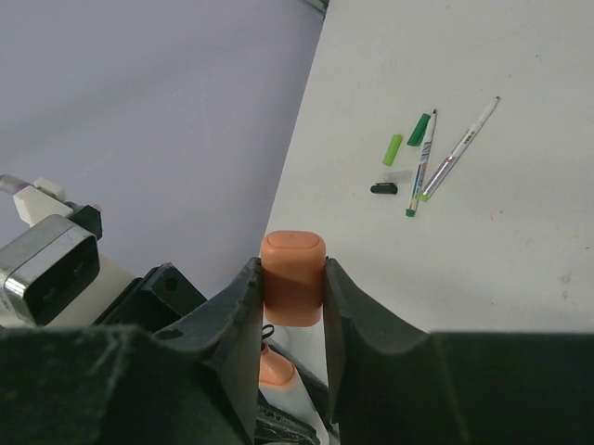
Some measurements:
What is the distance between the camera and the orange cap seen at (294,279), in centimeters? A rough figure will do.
13 centimeters
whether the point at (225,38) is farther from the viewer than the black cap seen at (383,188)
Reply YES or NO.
YES
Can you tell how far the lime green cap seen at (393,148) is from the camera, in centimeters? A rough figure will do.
48 centimeters
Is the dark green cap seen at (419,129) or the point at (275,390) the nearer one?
the point at (275,390)
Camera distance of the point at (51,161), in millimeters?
629 millimeters
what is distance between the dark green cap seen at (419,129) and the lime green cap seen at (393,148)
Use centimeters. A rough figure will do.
5 centimeters
